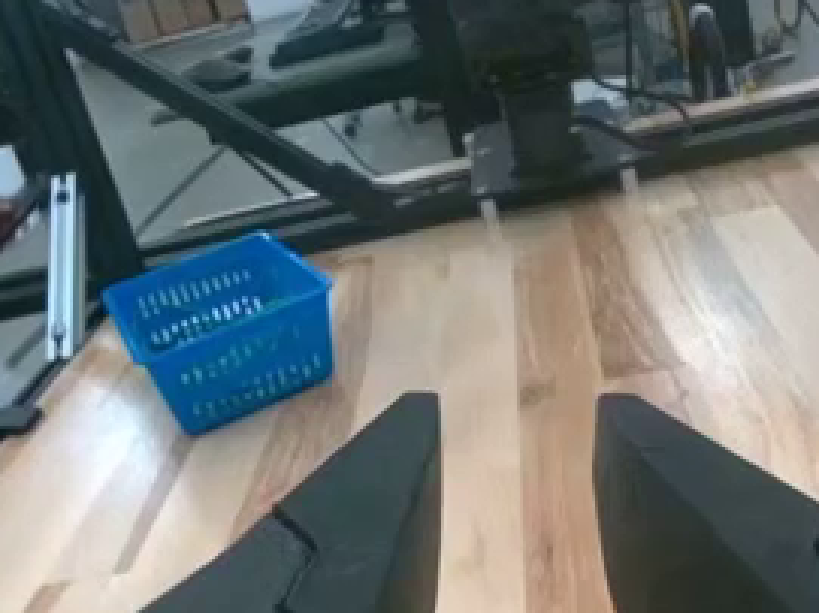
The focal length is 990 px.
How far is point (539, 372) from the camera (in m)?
0.510
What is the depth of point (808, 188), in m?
0.642
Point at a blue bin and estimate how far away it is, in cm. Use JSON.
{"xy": [203, 342], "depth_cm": 51.9}
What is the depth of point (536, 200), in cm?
74.3
